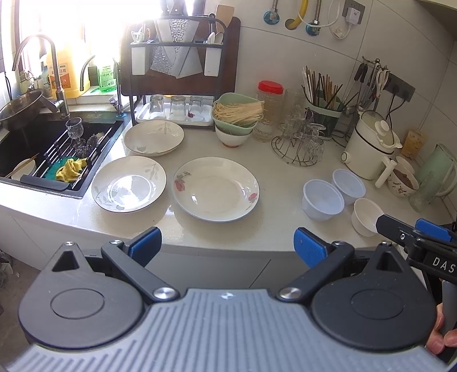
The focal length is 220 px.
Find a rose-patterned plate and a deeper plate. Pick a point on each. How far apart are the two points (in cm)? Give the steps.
Rose-patterned plate: at (216, 188), depth: about 52.9 cm
Deeper plate: at (154, 138), depth: about 64.8 cm
Difference in the image plane: about 25.5 cm
Depth difference = 64.8 - 52.9 = 11.9 cm
Distance = sqrt(difference in the image plane^2 + depth difference^2) = sqrt(25.5^2 + 11.9^2) = 28.1 cm
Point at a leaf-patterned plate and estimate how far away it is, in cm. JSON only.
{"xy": [128, 183], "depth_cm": 49.8}
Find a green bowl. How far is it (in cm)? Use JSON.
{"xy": [234, 128], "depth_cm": 58.8}
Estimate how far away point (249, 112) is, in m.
0.58
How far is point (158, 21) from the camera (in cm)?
45.7
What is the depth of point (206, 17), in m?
0.48
